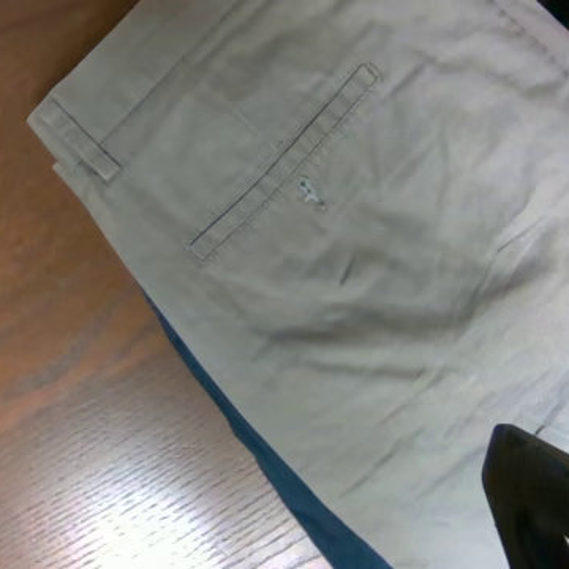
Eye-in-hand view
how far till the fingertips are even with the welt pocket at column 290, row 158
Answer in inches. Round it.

approximately 8 inches

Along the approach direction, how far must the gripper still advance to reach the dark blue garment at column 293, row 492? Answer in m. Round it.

approximately 0.15 meters

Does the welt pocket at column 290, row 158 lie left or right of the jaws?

right

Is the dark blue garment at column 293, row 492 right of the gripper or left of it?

right

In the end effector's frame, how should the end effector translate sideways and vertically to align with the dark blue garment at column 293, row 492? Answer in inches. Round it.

right by 1 inch, down by 7 inches

